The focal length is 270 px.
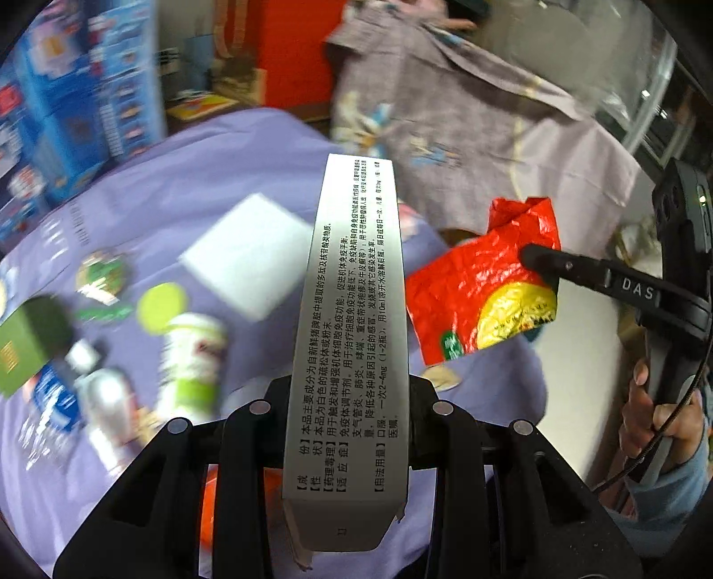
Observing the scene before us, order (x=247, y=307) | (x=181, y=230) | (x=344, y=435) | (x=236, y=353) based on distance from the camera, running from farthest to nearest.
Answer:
(x=181, y=230), (x=247, y=307), (x=236, y=353), (x=344, y=435)

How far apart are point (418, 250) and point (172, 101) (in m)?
0.764

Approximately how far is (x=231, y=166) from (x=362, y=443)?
413 mm

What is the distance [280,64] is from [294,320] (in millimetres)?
537

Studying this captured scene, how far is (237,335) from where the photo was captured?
0.808 feet

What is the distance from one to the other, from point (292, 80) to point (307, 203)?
0.380 meters

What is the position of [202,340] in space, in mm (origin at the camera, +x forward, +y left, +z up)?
(201, 120, -42)

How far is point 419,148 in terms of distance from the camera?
55.2cm

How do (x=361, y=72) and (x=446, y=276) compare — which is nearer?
(x=446, y=276)

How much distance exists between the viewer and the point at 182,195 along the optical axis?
32.2 cm

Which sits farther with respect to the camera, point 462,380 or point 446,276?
point 462,380

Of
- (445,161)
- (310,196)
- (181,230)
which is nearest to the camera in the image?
(181,230)

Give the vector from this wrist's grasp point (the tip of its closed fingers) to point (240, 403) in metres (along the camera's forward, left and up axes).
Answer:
(0.082, 0.094, -0.064)

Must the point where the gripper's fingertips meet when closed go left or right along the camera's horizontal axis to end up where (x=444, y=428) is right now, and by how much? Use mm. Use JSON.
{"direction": "right", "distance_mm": 29}

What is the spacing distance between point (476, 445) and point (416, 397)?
0.030m

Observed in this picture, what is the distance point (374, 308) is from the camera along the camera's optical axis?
8.8cm

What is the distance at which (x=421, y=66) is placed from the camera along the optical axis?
0.454 metres

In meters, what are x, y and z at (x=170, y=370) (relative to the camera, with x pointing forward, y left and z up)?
(0.176, 0.141, -0.063)

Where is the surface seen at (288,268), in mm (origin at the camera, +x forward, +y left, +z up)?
(295, 66, 24)

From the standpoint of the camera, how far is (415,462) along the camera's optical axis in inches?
2.58

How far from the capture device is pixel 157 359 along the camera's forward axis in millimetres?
213

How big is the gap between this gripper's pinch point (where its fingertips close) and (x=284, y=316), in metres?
0.150

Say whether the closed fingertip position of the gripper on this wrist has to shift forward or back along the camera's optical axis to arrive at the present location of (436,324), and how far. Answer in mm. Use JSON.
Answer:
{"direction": "forward", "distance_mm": 71}

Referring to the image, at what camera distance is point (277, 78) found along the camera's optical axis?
0.444 meters

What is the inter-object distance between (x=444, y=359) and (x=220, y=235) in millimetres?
276

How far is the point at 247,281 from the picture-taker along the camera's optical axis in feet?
0.913
